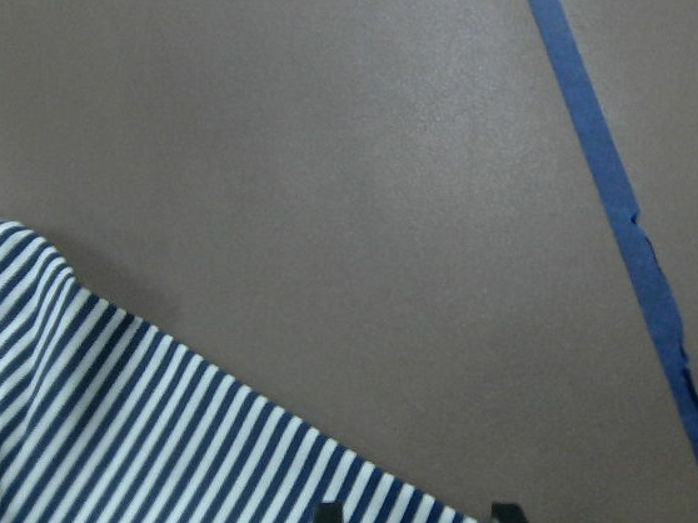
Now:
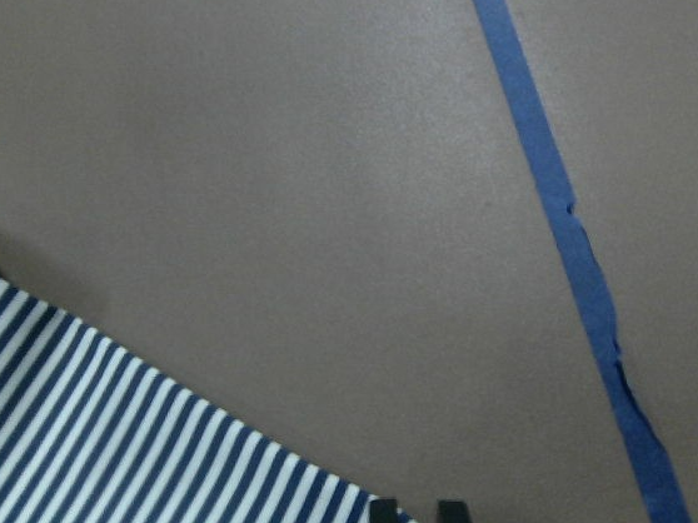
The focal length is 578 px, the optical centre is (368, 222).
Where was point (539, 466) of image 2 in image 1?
[609, 471]
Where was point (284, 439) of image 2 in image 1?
[357, 443]
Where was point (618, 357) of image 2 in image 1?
[685, 365]
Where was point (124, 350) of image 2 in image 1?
[200, 358]
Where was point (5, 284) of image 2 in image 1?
[87, 293]
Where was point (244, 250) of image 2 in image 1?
[313, 260]
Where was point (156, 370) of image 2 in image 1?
[233, 378]
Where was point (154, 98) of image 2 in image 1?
[220, 111]
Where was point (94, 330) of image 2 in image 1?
[170, 338]
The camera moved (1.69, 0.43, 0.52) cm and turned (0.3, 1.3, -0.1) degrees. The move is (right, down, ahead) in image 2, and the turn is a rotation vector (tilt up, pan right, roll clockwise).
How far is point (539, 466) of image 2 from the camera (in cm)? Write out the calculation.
Match in image 1: (609, 471)
Lens distortion: small
Corrected for the turn = (609, 471) rotated by (-0.3, -1.3, 0.1) degrees = (594, 473)
Shift in x = 594 - 539 = 55 px
Pixels from centre = 594 - 368 = 226 px
Depth = (focal length * move right - pixels from centre * move ahead) / shift = (578 * 1.69 - 226 * 0.52) / 55 = (976.82 - 117.52) / 55 = 859.3 / 55 = 15.6 cm
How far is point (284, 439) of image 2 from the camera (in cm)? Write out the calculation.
Match in image 1: (357, 443)
Lens distortion: small
Corrected for the turn = (357, 443) rotated by (-0.3, -1.3, 0.1) degrees = (343, 447)
Shift in x = 343 - 284 = 59 px
Pixels from centre = 343 - 368 = -25 px
Depth = (focal length * move right - pixels from centre * move ahead) / shift = (578 * 1.69 - (-25) * 0.52) / 59 = (976.82 - (-13)) / 59 = 989.82 / 59 = 16.8 cm
